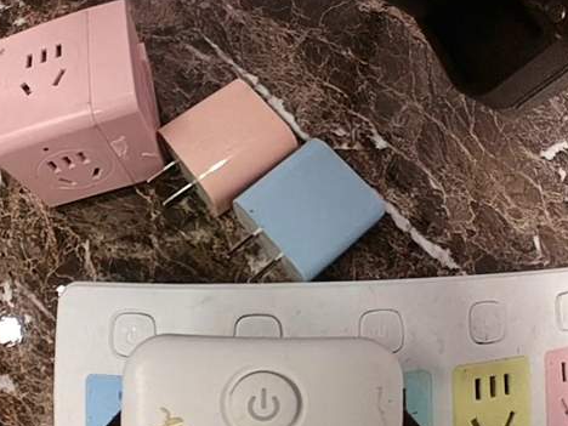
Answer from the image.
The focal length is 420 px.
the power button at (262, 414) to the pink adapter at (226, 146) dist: 10 centimetres
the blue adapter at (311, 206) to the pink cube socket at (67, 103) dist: 9 centimetres
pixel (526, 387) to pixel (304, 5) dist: 20 centimetres
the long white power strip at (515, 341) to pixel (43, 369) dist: 18 centimetres
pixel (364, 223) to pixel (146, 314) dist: 8 centimetres
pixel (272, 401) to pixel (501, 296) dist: 10 centimetres
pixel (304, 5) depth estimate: 20 centimetres
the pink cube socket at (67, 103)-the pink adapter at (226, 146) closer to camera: the pink cube socket
